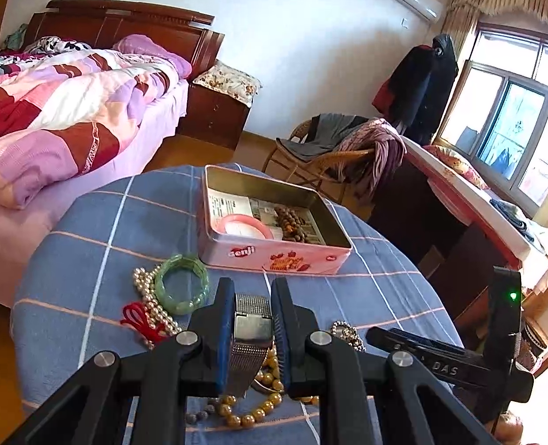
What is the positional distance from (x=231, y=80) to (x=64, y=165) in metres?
1.86

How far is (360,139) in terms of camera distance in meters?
1.24

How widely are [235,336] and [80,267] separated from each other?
0.644ft

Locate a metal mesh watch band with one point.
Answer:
[251,333]

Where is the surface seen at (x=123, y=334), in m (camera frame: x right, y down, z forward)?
(-0.120, 0.092, 0.182)

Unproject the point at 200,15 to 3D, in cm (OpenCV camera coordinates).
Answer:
(-58.8, -176.9, 175.3)

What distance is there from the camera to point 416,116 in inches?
77.40

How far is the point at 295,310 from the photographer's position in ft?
0.32

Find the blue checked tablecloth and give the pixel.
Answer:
(106, 238)

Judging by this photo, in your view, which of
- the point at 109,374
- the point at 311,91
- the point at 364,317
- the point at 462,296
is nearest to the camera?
the point at 109,374

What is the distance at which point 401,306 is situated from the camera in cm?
36.1

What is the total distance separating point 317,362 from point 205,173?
31.8 centimetres

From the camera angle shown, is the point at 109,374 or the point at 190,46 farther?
the point at 190,46

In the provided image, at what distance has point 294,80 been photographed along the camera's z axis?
7.600ft

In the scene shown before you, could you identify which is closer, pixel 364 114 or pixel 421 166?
pixel 421 166

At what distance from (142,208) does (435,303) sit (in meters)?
0.47

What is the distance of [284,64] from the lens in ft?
7.28

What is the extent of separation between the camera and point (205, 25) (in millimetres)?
1827

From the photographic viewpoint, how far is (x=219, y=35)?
184.6cm
